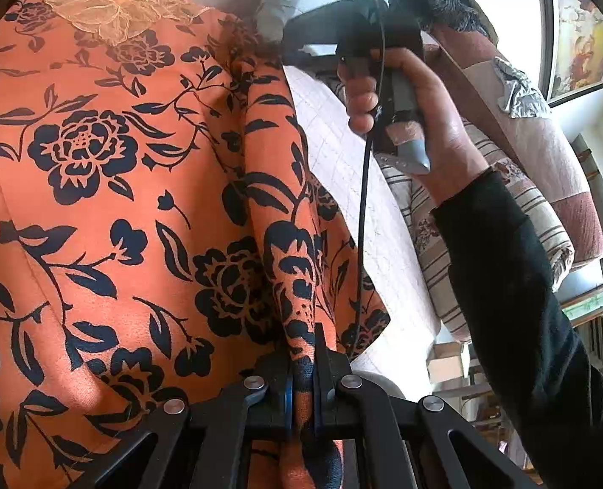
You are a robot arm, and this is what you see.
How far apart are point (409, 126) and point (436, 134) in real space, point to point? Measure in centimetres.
2.1
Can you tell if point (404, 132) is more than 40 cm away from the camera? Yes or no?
No.
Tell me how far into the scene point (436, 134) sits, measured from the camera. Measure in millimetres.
162
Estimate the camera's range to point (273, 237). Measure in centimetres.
10.3
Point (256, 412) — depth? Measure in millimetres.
62
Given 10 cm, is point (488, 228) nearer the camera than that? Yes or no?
No.
